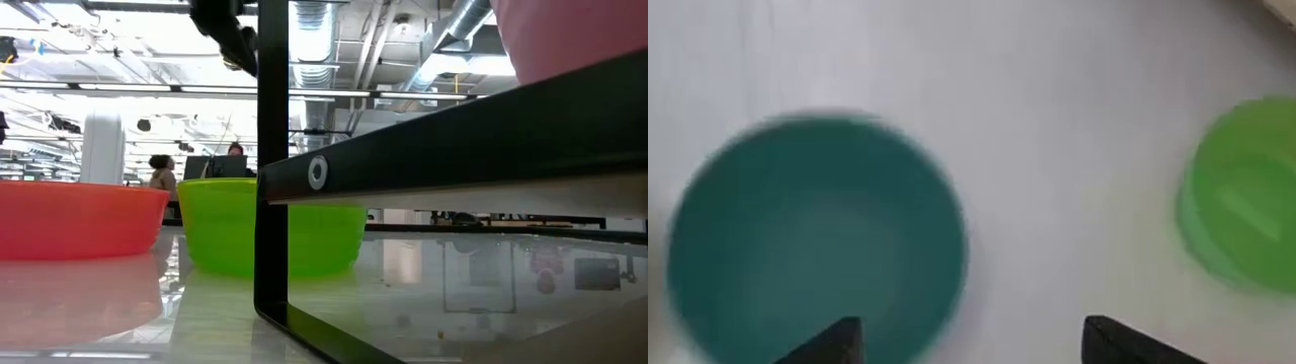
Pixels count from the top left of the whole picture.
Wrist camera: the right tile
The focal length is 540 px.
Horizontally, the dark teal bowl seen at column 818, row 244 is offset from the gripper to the left.
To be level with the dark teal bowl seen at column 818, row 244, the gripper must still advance 22 cm.
